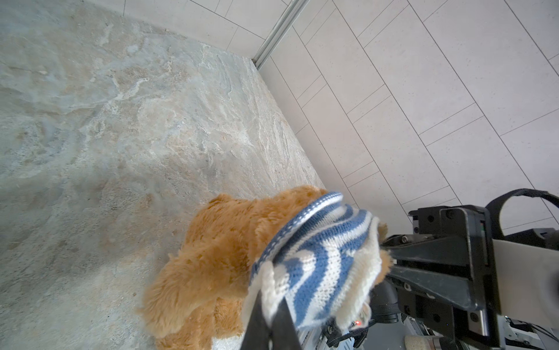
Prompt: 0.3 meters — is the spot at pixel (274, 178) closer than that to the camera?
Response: No

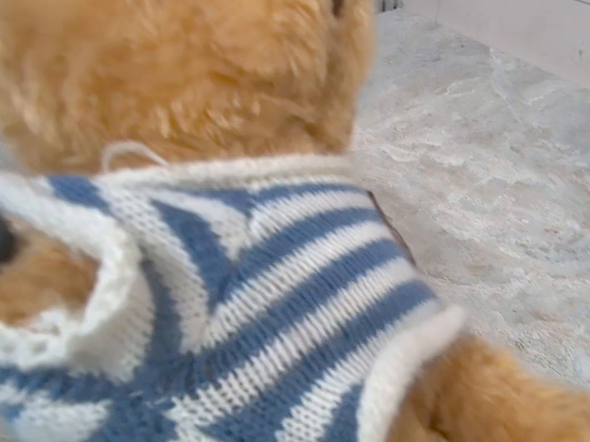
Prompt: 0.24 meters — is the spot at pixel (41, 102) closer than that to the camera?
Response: Yes

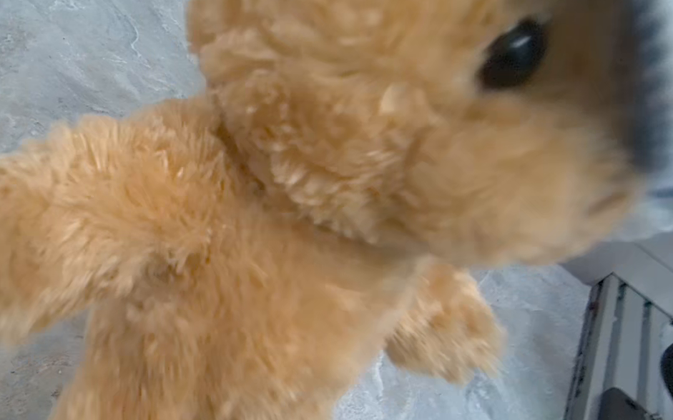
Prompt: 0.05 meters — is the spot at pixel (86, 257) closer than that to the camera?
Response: No

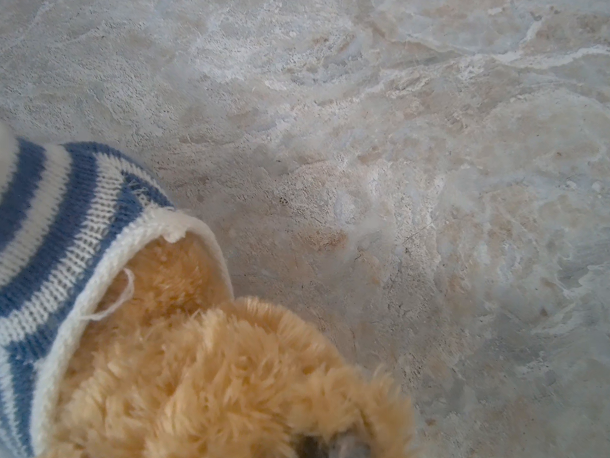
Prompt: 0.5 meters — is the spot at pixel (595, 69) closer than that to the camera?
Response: Yes

